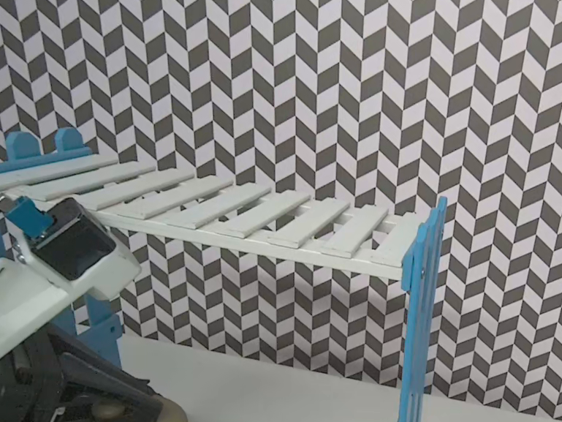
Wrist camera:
The depth at the spot at pixel [505, 323] is 0.557 meters.
Looking at the spot at pixel [547, 169] and the spot at pixel [217, 377], what sits nearer the lens is the spot at pixel [547, 169].
The spot at pixel [276, 32] has a depth from the camera of 0.594 meters.
Along the camera's viewing axis, the spot at pixel [60, 3] is 0.686 meters out.
The spot at pixel [394, 330] has a depth from the camera of 0.618 meters.
Relative to the camera, the spot at pixel [322, 182] sits at a depth of 0.612 meters.
Between the spot at pixel [322, 182] and the spot at pixel [217, 377], the distance is 0.275 meters.
